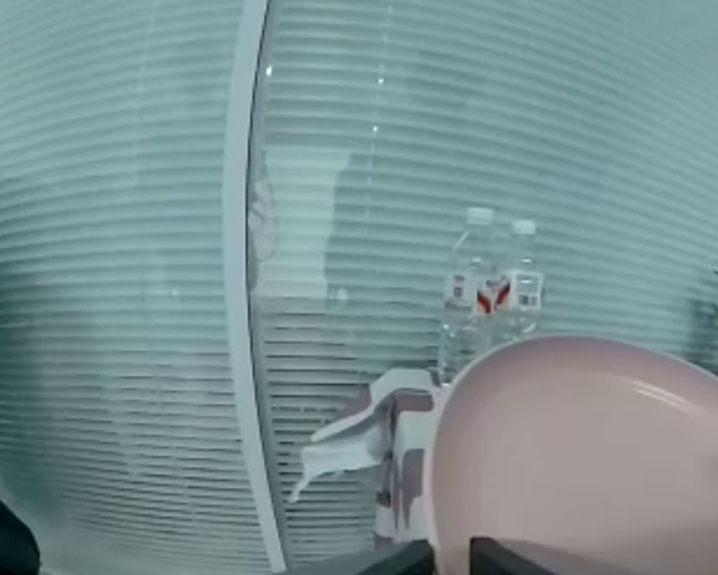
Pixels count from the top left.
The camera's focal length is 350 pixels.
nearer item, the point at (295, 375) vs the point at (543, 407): point at (543, 407)
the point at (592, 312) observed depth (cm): 51.1
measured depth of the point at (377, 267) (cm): 51.0
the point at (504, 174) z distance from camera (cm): 48.4
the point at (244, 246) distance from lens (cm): 48.6
